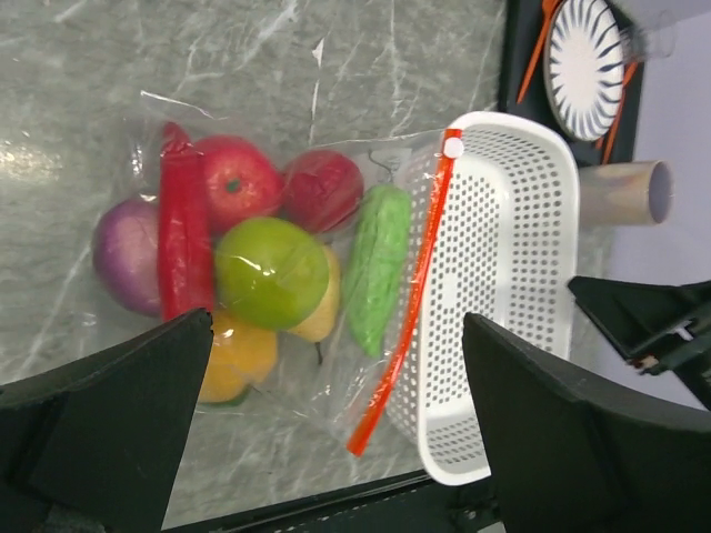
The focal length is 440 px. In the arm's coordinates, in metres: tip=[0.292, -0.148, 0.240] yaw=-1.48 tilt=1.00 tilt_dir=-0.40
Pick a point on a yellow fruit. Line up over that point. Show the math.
Yellow fruit: at (319, 322)
Where the gripper would land: (213, 289)
Error right in the picture ≈ 0.090 m
Error up in the picture ≈ -0.032 m
Picture right, in the arm's axes = (cos(yaw), sin(yaw)) = (cos(-1.48), sin(-1.48)) = (0.091, -0.996)
Picture up, in the arm's axes = (-sin(yaw), cos(yaw)) = (0.996, 0.091)
Move = error right * picture right + error up * picture up = 0.090 * (0.091, -0.996) + (-0.032) * (0.996, 0.091) = (-0.024, -0.093) m
Goal = tip + move = (0.292, -0.148) + (-0.024, -0.093) = (0.268, -0.241) m
Distance to move = sqrt((-0.024)^2 + (-0.093)^2) = 0.096 m
Lined up before moving (within 0.02 m)? 0.096 >= 0.02, so no
